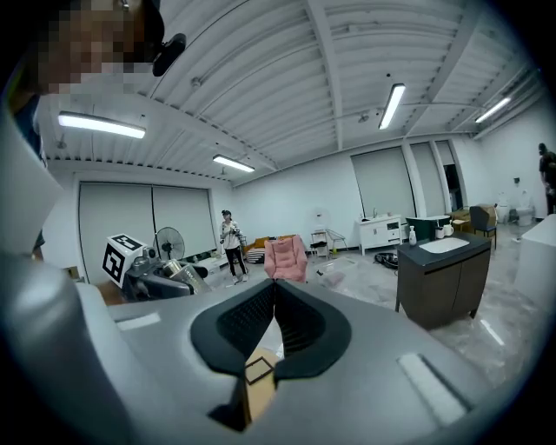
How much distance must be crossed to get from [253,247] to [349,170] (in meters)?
3.778

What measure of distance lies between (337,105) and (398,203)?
2.962m

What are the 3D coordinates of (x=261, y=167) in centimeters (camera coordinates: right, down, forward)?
(-52.5, -169.6, 403.4)

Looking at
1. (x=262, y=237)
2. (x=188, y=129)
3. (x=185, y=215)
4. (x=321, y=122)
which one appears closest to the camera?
(x=188, y=129)

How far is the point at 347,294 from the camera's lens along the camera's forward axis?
62.05 inches

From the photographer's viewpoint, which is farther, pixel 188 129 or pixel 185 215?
pixel 185 215

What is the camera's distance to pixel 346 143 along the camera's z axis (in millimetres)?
2969

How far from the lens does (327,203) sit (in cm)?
347.8

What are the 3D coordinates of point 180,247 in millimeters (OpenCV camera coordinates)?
(-2118, 591, 2464)

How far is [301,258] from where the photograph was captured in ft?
6.255

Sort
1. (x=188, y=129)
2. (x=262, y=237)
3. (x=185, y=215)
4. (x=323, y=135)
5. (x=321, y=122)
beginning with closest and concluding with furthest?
(x=188, y=129) < (x=321, y=122) < (x=323, y=135) < (x=185, y=215) < (x=262, y=237)

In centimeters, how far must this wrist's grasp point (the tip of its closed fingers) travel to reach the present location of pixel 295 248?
214.3

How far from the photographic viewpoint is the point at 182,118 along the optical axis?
132.4 cm

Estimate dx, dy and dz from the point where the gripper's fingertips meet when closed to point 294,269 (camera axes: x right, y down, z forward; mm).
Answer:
(262, 671, 1734)

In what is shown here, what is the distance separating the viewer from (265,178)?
425.8cm

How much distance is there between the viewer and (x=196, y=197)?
3.782 metres

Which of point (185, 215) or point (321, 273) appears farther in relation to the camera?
point (185, 215)

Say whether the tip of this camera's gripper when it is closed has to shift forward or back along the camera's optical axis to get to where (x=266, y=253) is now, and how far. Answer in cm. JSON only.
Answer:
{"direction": "forward", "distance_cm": 207.6}

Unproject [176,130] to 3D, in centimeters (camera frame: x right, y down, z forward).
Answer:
(-165.4, -147.1, 159.8)

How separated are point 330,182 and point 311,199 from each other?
2.305 feet

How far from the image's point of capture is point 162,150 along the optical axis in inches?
75.67

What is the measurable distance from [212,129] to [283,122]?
49.31 inches

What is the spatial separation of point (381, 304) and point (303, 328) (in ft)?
6.122

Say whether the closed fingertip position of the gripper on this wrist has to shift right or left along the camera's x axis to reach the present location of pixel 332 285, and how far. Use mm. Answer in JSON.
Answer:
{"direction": "right", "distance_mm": 874}

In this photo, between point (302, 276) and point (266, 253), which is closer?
point (302, 276)

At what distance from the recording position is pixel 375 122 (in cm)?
212.9

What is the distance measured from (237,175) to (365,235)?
4.267m
